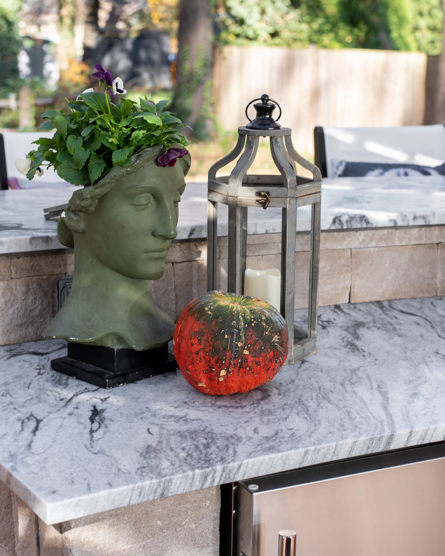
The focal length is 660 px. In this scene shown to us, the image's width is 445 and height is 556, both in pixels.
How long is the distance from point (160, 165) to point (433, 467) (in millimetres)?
692

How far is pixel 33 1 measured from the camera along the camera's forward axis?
15.5 m

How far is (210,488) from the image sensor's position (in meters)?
1.03

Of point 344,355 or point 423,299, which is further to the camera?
point 423,299

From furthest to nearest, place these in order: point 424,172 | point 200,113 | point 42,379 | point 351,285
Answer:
point 200,113 → point 424,172 → point 351,285 → point 42,379

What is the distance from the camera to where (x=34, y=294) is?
1428 mm

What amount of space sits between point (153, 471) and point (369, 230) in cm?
100

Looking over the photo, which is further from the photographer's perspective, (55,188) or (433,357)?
(55,188)

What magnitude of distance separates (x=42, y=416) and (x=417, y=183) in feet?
5.17

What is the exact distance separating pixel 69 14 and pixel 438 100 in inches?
322

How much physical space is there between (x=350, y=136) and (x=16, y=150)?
1445mm

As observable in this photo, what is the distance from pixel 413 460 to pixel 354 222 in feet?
2.32

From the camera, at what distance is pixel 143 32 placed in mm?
12633

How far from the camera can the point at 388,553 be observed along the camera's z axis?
1.12 metres

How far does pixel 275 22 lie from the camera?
29.2 ft

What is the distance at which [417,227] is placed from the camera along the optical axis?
1764 millimetres

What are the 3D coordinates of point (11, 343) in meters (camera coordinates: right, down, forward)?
(-0.46, 0.14, 1.43)

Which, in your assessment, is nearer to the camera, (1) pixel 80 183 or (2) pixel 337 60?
(1) pixel 80 183

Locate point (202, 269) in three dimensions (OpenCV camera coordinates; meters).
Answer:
(-0.05, -0.02, 1.58)

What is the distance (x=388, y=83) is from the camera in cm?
840

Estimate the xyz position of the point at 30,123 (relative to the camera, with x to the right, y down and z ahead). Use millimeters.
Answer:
(-2503, -2010, 8602)

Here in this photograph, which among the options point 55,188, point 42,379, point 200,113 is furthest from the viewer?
point 200,113

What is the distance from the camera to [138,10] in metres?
12.5
